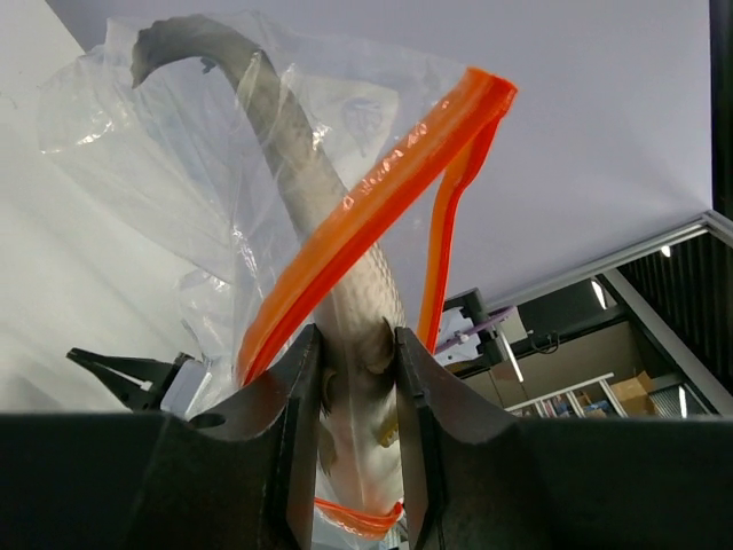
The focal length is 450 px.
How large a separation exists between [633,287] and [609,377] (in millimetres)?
779

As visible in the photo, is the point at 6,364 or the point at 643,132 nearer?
the point at 6,364

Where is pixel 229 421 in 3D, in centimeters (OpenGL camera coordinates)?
(-2.2, -2.3, -7.2)

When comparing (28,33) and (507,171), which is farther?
(507,171)

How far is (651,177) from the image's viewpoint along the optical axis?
2.873 feet

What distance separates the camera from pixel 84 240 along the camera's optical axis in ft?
1.743

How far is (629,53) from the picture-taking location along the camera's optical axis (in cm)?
74.3

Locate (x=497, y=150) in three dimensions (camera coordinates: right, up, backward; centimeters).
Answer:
(24.5, 24.3, -84.3)

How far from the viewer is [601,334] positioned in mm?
3611

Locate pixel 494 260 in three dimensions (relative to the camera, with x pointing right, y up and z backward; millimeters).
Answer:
(279, 41, -989)

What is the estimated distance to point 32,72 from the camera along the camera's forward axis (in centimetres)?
56.4

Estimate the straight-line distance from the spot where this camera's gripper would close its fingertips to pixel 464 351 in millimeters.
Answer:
400

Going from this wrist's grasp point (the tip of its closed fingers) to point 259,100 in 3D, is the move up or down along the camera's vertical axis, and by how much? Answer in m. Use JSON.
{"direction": "up", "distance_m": 0.069}

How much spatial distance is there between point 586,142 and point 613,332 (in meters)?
3.259

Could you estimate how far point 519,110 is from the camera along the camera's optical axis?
801mm

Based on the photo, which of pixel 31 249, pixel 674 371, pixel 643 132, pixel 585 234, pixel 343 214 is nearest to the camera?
pixel 343 214

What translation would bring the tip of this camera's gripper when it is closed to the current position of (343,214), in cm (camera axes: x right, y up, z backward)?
(-0.5, 3.7, 2.9)

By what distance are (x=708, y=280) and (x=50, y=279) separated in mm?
3522

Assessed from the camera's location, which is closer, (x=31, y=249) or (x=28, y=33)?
(x=31, y=249)

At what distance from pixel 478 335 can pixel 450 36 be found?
51.0cm

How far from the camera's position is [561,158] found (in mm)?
852

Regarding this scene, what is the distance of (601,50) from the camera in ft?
2.433

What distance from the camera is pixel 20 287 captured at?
1.419ft

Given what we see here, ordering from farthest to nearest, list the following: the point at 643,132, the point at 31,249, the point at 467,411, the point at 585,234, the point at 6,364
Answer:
the point at 585,234 > the point at 643,132 > the point at 31,249 > the point at 6,364 > the point at 467,411

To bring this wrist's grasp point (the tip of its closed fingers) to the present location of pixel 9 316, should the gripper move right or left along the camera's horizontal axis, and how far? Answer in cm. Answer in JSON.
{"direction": "left", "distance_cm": 33.2}

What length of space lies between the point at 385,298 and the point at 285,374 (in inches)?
1.67
